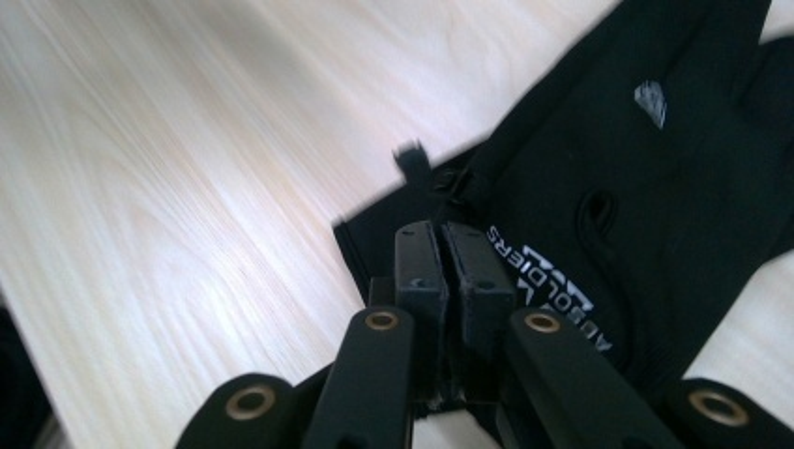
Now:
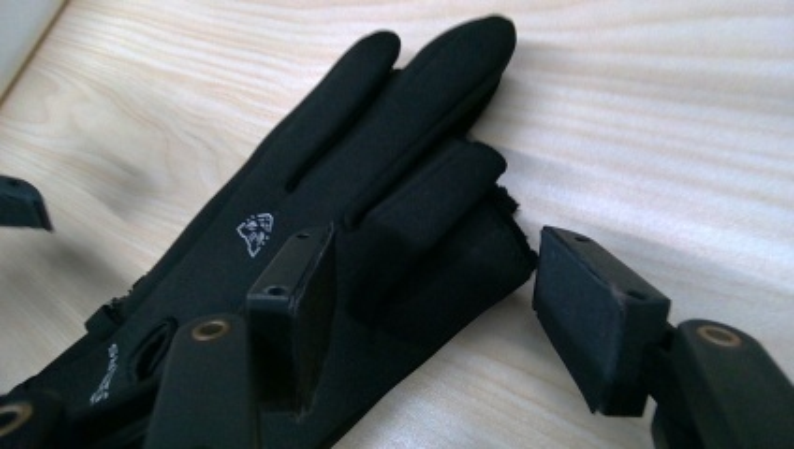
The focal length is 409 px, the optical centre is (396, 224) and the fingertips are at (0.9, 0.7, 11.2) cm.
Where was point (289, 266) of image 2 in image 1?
out of view
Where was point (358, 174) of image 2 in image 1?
[719, 142]
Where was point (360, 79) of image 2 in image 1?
[725, 61]
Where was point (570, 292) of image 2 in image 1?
out of view
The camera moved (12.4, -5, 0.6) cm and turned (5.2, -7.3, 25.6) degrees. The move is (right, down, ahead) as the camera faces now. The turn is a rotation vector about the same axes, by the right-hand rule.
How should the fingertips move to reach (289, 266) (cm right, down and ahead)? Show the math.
Same point in image 1: out of view, so can't triangulate
Depth ~ 7.9 cm
Right of the camera = (x - centre x) * depth / focal length = (289 - 396) * 7.9 / 409 = -2.1 cm
Down from the camera = (y - centre y) * depth / focal length = (266 - 224) * 7.9 / 409 = 0.8 cm
From the fingertips = (right, down, depth) - fingertips = (-2.1, 0.8, 7.9) - (0.9, 0.7, 11.2) = (-3.0, 0.1, -3.3) cm
Would the fingertips close on that exact spot? maybe
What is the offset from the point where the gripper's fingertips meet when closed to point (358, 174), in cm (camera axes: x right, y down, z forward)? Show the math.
Same point in image 1: (719, 142)
Lens distortion: small
Corrected for the turn = (719, 142) rotated by (-5.2, 7.3, -25.6) degrees = (732, 20)
Shift in x = 732 - 358 = 374 px
Pixels from centre = 732 - 396 = 336 px
Depth = (focal length * move right - pixels from centre * move ahead) / shift = (409 * 12.4 - 336 * 0.6) / 374 = (5071.6 - 201.6) / 374 = 4870 / 374 = 13.0 cm
Right of the camera = (x - centre x) * depth / focal length = (358 - 396) * 13.0 / 409 = -1.2 cm
Down from the camera = (y - centre y) * depth / focal length = (174 - 224) * 13.0 / 409 = -1.6 cm
From the fingertips = (right, down, depth) - fingertips = (-1.2, -1.6, 13.0) - (0.9, 0.7, 11.2) = (-2.1, -2.3, 1.8) cm
Would the fingertips close on that exact spot? no
